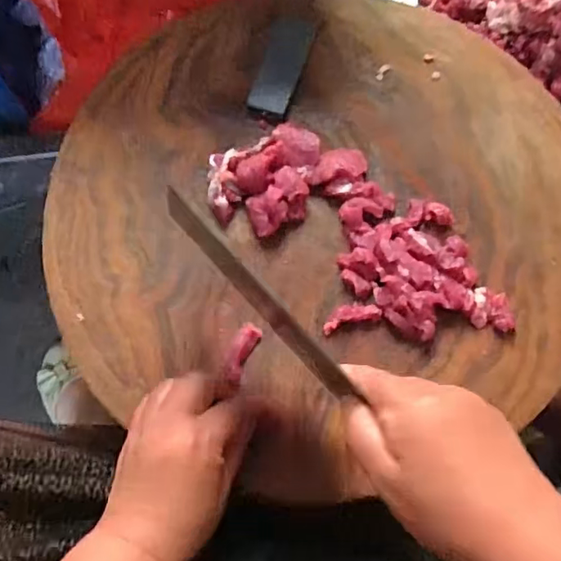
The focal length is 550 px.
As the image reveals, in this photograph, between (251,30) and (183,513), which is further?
(251,30)

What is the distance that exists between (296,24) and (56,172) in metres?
0.261

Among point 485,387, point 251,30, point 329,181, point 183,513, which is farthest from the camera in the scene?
point 251,30

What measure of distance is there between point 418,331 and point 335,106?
8.63 inches

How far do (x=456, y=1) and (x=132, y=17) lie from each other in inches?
17.66

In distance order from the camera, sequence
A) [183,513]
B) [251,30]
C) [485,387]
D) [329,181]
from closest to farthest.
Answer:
[183,513], [485,387], [329,181], [251,30]

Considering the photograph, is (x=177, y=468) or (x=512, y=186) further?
(x=512, y=186)

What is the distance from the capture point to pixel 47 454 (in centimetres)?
40.9

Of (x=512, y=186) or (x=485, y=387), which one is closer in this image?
(x=485, y=387)

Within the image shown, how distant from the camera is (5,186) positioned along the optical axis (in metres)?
0.855

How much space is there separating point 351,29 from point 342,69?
0.048m

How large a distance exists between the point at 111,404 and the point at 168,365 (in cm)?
5.1

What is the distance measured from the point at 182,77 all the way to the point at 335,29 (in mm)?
153

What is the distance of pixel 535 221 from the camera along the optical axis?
0.466 m

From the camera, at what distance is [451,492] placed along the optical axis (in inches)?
9.85

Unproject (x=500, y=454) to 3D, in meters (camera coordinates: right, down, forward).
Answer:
(0.105, 0.083, 0.263)

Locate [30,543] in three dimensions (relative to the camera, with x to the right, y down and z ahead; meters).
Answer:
(-0.159, 0.167, 0.351)

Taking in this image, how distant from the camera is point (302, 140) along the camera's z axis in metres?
0.471

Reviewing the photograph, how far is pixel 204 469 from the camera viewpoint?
1.125 ft

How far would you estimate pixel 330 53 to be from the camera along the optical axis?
1.692 feet

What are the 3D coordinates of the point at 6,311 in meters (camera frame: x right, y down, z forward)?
(-0.410, 0.046, 0.826)

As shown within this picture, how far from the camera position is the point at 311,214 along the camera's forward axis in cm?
46.7

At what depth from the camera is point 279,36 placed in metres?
0.518
